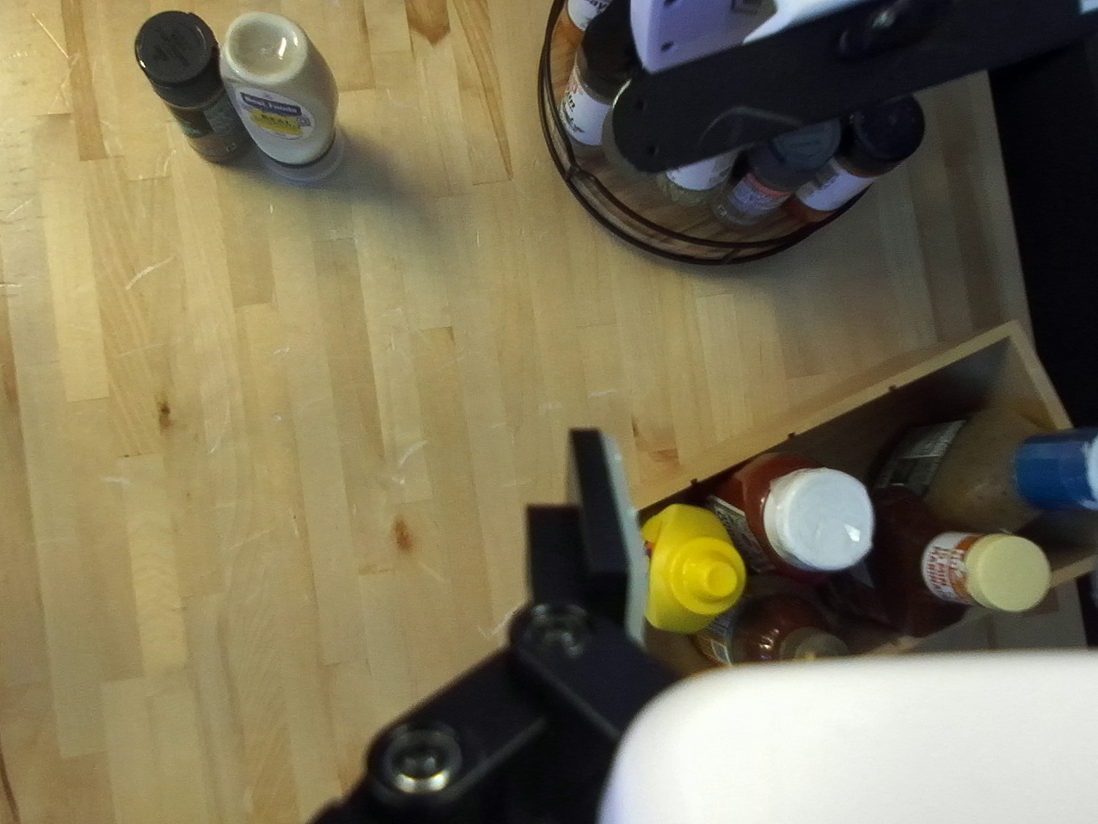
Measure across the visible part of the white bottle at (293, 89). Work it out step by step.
Physical span: about 5.8 cm
Endpoints: (240, 116), (330, 71)
Span in the image = sqrt((330 - 240)^2 + (116 - 71)^2) = 101 px
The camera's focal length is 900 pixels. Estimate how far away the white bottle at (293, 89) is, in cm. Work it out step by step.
Depth = focal length * physical span / span in the image = 900 * 5.8 / 101 = 51.7 cm
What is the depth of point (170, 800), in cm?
57.3
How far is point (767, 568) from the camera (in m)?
0.50
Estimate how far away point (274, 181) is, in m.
0.60
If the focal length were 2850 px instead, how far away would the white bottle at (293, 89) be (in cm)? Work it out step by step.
Depth = focal length * physical span / span in the image = 2850 * 5.8 / 101 = 163.7 cm
